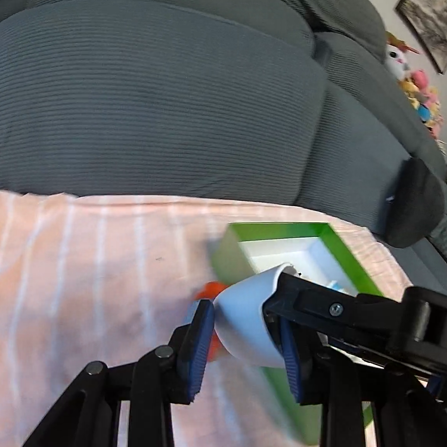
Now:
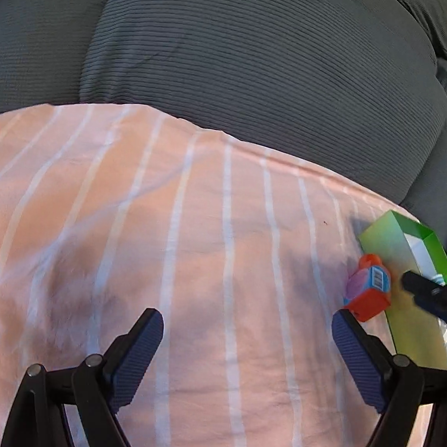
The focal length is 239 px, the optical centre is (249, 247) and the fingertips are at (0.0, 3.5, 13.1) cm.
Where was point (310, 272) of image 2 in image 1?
[138, 318]
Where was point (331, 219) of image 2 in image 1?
[169, 253]
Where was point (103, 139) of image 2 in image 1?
out of view
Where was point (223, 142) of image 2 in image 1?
[65, 203]
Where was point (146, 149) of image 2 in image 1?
[5, 231]
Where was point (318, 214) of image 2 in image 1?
[152, 251]
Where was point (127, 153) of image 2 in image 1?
out of view
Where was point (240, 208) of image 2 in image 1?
[73, 267]
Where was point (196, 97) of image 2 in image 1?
[34, 170]
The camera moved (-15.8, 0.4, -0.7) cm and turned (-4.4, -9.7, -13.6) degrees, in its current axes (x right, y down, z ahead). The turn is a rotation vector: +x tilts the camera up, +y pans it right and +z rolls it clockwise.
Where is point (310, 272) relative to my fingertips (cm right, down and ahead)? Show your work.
Match in image 1: (138, 318)
Lens distortion: too large to triangulate
Depth by eye ~ 25.7 cm
Right of the camera ~ 6.8 cm
Down from the camera ~ 2.7 cm
Offset = (right, down, depth) - fingertips = (6.8, 2.7, 25.7) - (0.0, 3.5, 13.1) = (6.8, -0.8, 12.6) cm
Would the fingertips close on that exact spot? no
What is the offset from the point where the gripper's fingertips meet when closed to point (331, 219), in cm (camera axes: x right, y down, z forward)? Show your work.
Match in image 1: (169, 253)
Lens distortion: small
With the camera's turn undone = (169, 253) rotated by (4.4, 9.7, 13.6) degrees = (214, 221)
Parallax in x = 214 - 331 = -117 px
Pixels from centre = 214 - 249 = -35 px
Depth = (focal length * move right - pixels from centre * move ahead) / parallax = (239 * (-15.8) - (-35) * (-0.7)) / (-117) = (-3776.2 - 24.5) / (-117) = -3800.7 / (-117) = 32.5 cm
Right of the camera ~ 11.8 cm
Down from the camera ~ -4.0 cm
Offset = (right, down, depth) - fingertips = (11.8, -4.0, 32.5) - (0.0, 3.5, 13.1) = (11.8, -7.5, 19.4) cm
Would the fingertips close on that exact spot? no
